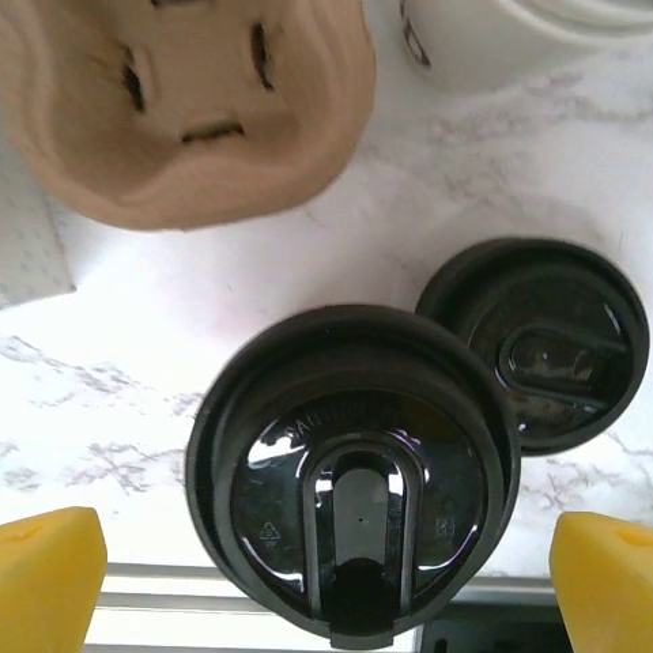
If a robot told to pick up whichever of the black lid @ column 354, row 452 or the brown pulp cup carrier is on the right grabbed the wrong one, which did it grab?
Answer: the brown pulp cup carrier
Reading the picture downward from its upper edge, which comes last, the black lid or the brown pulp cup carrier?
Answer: the black lid
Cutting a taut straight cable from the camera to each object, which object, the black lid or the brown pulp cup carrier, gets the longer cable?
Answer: the brown pulp cup carrier
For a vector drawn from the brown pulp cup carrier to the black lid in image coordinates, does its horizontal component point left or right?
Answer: right
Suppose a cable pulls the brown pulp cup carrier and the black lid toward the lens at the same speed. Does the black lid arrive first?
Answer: yes
